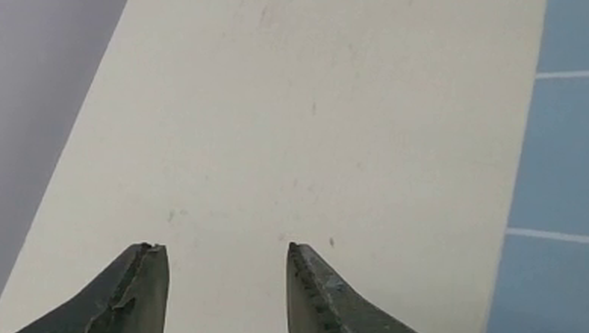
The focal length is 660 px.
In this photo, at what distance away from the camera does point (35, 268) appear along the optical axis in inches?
21.72

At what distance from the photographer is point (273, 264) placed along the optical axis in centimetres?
40.9

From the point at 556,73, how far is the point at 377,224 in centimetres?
12.2

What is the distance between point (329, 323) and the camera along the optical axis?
9.6 centimetres

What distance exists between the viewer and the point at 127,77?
1.877ft

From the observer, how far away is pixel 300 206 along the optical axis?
413 mm

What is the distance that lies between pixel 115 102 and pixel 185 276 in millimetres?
198

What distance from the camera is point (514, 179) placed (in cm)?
34.2

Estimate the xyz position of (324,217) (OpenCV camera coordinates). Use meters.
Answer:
(0.017, 0.031, 0.400)

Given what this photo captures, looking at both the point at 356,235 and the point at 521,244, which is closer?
the point at 521,244

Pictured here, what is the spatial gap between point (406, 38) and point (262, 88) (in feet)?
0.363

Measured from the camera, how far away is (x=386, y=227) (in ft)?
1.227

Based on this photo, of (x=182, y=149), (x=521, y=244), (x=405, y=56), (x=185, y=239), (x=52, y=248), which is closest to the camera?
(x=521, y=244)

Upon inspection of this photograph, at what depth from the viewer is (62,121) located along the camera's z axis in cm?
64.5

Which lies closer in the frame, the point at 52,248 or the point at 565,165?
the point at 565,165

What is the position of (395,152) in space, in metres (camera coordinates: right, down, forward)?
(0.058, -0.008, 0.388)

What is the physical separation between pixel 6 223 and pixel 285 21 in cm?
34.6

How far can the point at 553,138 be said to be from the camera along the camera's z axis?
0.339 meters

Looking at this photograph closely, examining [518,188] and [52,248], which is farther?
[52,248]

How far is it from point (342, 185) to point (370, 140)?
32 millimetres

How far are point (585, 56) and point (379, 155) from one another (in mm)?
118

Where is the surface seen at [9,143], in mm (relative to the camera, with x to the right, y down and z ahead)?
(-273, -23, 606)

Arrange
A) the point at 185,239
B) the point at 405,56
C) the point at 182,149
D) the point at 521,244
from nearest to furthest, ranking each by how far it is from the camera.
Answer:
the point at 521,244 < the point at 405,56 < the point at 185,239 < the point at 182,149
